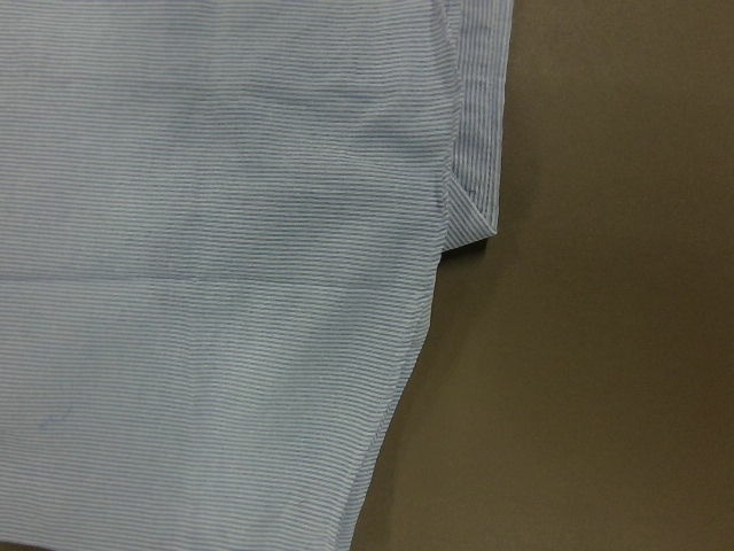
Q1. What depth does the camera see pixel (606, 522) at?
a. 5.5 in
b. 11.1 in
c. 2.7 in
A1. b. 11.1 in

Q2. camera to pixel (29, 299) distance pls
a. 6.0 in
b. 11.6 in
A2. b. 11.6 in

Q3. please estimate depth for pixel (401, 457)
a. 11.5 in
b. 6.4 in
A3. a. 11.5 in

Q4. Measure pixel (364, 535) to pixel (29, 299), straight line.
a. 34.0 in
b. 17.5 in
c. 66.1 in
d. 9.0 in
A4. d. 9.0 in

Q5. Length of the straight line joining pixel (446, 312) and pixel (606, 522)?
a. 9.7 in
b. 17.0 in
c. 5.5 in
A5. c. 5.5 in

Q6. What distance is there between pixel (414, 216) and pixel (608, 471)?
a. 6.7 in
b. 3.6 in
A6. a. 6.7 in

Q7. From where this photo was taken, how far away is pixel (608, 471)?
a. 50.1 in
b. 23.6 in
c. 11.1 in
d. 5.3 in
A7. c. 11.1 in

